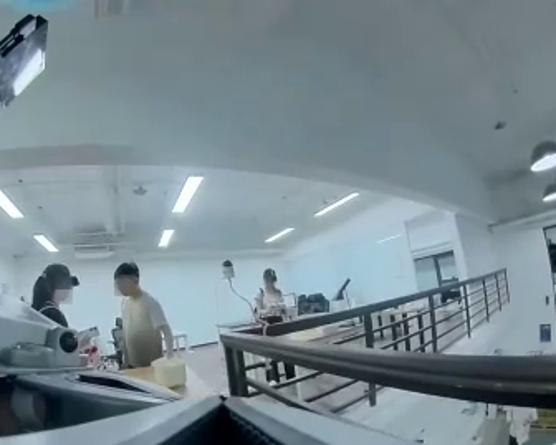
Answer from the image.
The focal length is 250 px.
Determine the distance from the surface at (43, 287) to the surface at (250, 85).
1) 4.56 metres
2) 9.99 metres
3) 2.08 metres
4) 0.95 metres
3
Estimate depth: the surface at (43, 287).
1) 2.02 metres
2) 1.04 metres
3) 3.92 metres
2
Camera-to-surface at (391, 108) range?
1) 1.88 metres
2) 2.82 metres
2
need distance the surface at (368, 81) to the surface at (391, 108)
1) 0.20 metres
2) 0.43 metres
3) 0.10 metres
2
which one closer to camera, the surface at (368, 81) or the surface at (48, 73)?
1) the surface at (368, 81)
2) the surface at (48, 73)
2
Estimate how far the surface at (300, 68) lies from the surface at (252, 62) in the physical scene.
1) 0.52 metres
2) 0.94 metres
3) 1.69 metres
1
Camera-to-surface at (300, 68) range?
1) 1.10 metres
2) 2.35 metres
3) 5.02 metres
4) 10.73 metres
2
